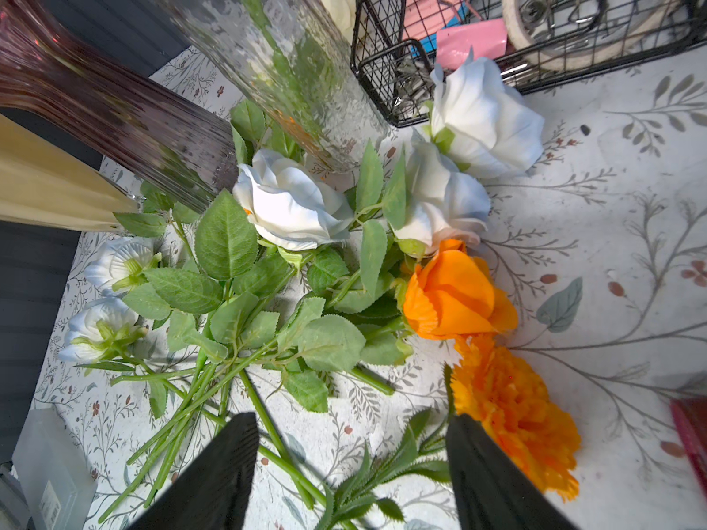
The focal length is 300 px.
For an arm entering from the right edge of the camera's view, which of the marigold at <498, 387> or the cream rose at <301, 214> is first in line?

The marigold

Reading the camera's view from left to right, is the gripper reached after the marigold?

No

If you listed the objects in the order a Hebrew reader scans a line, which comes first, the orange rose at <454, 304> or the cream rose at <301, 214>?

The orange rose

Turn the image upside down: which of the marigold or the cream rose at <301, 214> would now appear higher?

The marigold

